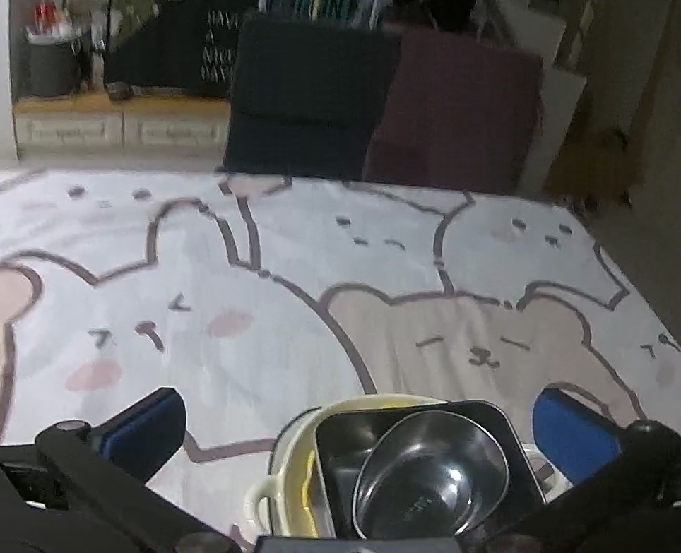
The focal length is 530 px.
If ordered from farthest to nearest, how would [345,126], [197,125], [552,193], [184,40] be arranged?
[552,193] → [197,125] → [184,40] → [345,126]

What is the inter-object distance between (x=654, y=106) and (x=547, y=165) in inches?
35.01

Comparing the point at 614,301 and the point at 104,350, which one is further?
the point at 614,301

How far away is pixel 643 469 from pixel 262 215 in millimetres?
599

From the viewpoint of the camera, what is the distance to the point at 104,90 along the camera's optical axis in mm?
2026

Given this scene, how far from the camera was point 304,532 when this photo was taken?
29.0 centimetres

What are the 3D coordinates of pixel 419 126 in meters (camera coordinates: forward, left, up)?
(2.051, -0.317, 0.602)

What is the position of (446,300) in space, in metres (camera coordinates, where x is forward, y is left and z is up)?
(0.584, -0.118, -0.027)

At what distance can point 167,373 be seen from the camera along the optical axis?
1.422 ft

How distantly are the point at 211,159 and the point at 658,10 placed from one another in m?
2.614

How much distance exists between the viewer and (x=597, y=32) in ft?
7.558

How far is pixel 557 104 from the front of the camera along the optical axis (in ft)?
7.720

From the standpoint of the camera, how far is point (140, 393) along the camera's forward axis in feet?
1.352

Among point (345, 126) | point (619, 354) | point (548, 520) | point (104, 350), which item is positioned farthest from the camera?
point (345, 126)

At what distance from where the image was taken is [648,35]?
2471 mm

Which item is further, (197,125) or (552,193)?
(552,193)

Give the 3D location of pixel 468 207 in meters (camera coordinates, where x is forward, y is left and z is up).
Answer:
(0.762, -0.189, 0.101)

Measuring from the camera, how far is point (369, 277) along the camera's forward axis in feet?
1.944

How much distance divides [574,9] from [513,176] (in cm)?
87.9

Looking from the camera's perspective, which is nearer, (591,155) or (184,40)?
(184,40)

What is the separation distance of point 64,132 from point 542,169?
232.1cm

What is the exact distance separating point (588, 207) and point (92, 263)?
8.824 feet

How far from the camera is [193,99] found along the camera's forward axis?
210.2 centimetres
